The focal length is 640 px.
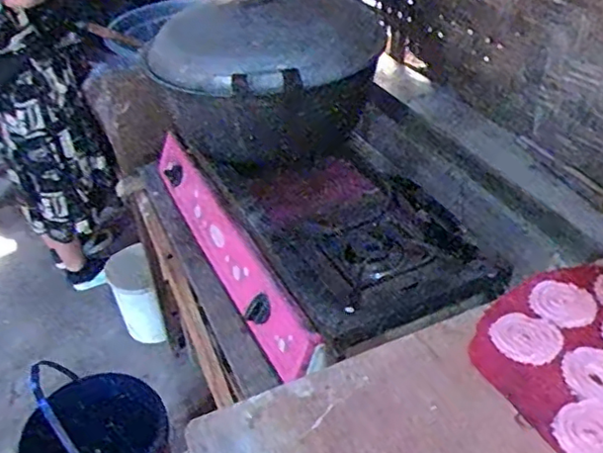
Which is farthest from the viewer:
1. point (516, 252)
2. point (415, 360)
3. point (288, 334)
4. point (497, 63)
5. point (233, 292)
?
point (497, 63)

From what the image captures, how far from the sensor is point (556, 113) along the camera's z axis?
117.7 centimetres

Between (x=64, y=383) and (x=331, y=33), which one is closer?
(x=331, y=33)

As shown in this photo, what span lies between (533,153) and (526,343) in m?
0.608

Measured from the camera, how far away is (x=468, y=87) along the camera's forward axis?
137.9 centimetres

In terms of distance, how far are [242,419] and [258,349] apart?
1.116 feet

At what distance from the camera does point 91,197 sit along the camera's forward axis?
176.2cm

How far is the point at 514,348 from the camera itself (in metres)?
0.725

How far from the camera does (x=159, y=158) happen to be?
1379mm

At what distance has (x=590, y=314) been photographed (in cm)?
76.8

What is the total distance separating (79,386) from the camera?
1.407 metres

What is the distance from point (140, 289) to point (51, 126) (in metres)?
0.546

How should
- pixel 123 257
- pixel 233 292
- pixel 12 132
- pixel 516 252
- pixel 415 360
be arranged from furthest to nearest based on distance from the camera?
1. pixel 123 257
2. pixel 12 132
3. pixel 516 252
4. pixel 233 292
5. pixel 415 360

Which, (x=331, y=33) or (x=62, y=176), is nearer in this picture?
(x=331, y=33)

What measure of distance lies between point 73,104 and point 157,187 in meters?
0.350

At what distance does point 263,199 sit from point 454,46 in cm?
62.2

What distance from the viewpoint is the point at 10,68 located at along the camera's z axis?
1398 millimetres

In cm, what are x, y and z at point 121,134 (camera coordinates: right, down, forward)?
(-38.6, -19.8, 136.5)

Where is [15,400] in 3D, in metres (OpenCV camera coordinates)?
(-0.783, 0.475, 1.746)

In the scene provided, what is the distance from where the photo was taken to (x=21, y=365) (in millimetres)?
1873

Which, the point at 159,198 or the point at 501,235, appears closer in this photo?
the point at 501,235

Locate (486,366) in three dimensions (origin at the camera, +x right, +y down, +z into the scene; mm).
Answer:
(207, 156, 713)

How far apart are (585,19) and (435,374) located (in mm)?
701
